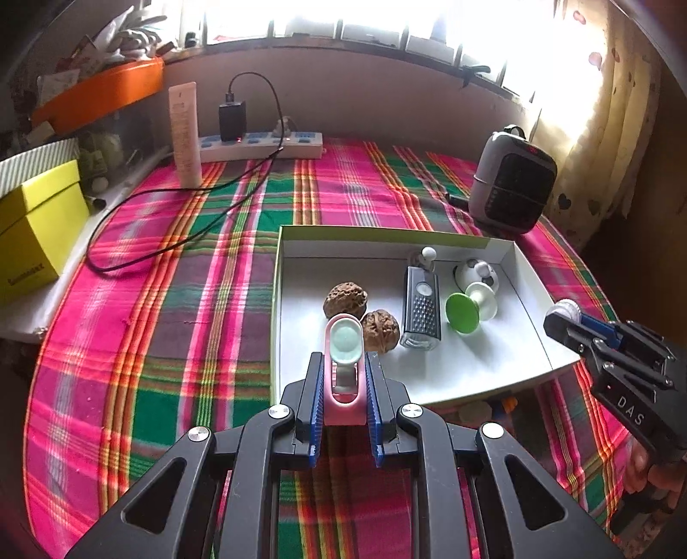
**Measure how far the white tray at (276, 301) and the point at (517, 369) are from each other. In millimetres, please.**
Approx. 199 millimetres.

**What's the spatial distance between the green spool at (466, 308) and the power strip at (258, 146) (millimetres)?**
Approx. 367 millimetres.

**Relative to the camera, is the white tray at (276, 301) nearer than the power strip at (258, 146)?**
Yes.

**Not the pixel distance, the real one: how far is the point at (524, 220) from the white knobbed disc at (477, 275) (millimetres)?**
Approx. 171 millimetres.

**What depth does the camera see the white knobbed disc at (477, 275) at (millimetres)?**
Approx. 220 millimetres.

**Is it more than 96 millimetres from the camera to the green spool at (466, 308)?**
Yes.

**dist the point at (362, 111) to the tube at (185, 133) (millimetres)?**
Approx. 377 millimetres.

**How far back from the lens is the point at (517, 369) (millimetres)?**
Approx. 182 millimetres.

